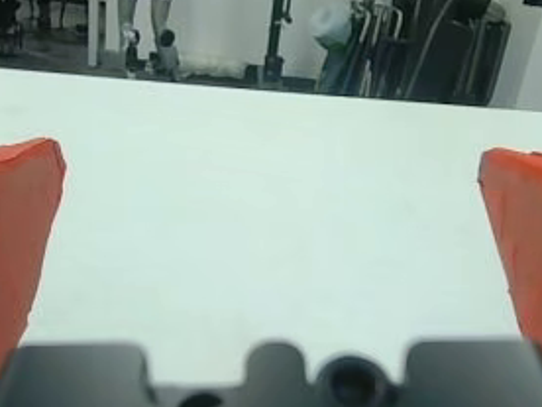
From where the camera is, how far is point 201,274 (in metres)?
0.339

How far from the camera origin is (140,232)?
38.8 cm

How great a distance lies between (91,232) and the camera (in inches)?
15.17

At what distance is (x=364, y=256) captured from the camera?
365mm

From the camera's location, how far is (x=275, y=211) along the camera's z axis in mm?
425

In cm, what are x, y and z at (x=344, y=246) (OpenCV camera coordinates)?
(4.7, 2.8, 37.6)

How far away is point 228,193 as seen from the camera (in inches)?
17.85

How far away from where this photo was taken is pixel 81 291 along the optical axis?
318mm

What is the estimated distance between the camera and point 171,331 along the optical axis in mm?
287

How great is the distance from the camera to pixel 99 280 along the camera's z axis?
330 mm
